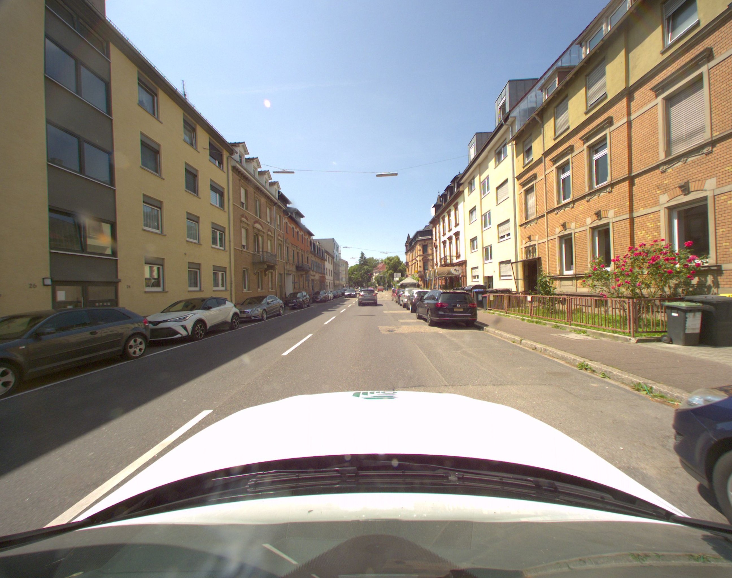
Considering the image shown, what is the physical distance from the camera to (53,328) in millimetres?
5240

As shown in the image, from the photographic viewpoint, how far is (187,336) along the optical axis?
30.0ft

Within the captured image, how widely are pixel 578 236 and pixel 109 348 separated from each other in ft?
54.6

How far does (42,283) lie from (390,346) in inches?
426

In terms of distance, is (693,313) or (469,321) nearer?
(693,313)

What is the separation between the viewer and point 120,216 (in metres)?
11.1

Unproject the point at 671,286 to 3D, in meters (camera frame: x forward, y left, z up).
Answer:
(8.40, -9.23, 0.04)

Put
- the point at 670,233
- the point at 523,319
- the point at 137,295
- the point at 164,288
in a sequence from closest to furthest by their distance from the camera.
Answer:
the point at 670,233
the point at 523,319
the point at 137,295
the point at 164,288

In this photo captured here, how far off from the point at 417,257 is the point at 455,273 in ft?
99.6

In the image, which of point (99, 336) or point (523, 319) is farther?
point (523, 319)

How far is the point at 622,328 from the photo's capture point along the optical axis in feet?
22.3

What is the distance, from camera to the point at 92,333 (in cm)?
602

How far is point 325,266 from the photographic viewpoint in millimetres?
59588

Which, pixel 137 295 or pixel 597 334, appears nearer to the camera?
pixel 597 334

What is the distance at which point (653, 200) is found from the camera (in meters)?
8.87

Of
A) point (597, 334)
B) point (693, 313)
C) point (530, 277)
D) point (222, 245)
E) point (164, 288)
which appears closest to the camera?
point (693, 313)

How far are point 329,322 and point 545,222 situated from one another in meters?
12.4

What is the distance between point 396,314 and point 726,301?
39.9 feet

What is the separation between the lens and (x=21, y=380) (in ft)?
15.5

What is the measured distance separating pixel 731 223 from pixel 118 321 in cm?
1551

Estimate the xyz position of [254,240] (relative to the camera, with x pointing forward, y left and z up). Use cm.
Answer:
(2411, 1026, 405)

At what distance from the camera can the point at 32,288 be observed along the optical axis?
8189mm

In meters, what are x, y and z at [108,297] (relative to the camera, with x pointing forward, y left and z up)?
(10.99, 10.56, -0.38)
